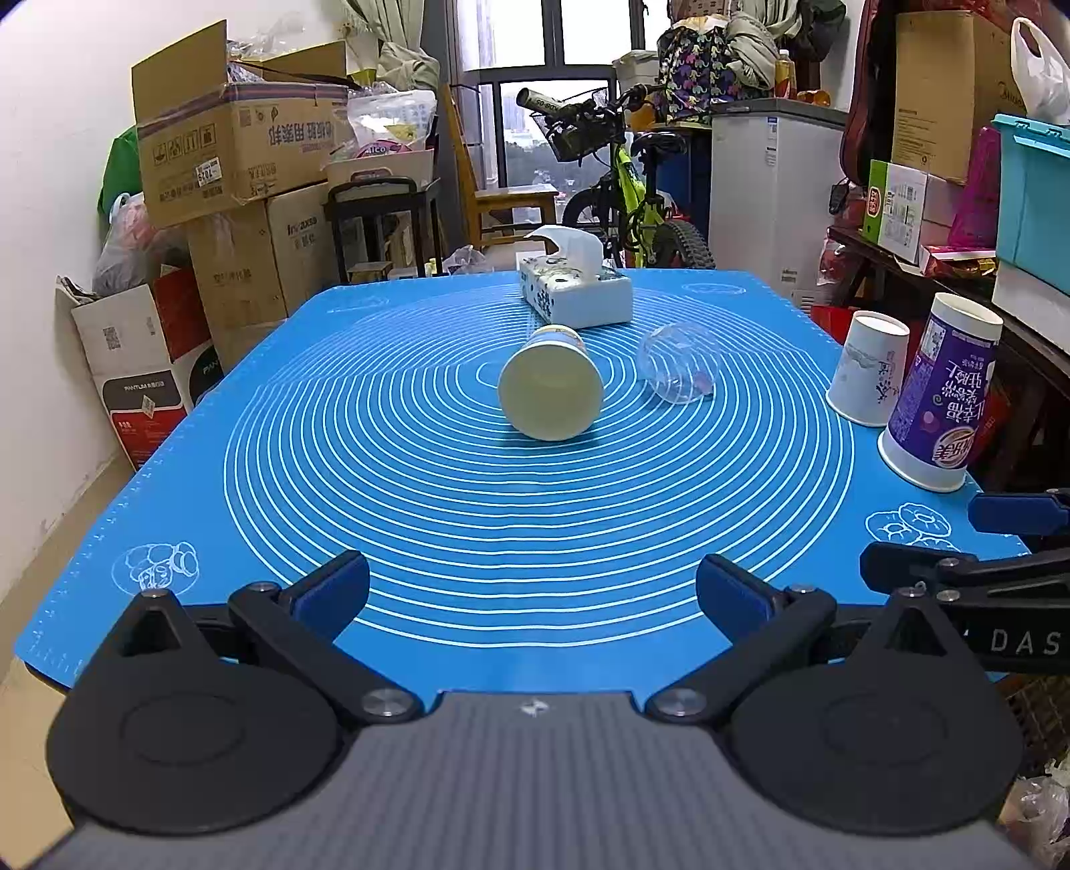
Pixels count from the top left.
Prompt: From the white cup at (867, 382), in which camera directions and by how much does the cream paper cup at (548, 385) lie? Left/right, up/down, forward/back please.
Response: 25.1 cm left, 0.9 cm down, 0.3 cm back

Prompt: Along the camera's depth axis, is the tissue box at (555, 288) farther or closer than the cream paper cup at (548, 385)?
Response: farther

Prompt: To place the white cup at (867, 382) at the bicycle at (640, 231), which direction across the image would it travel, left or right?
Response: left

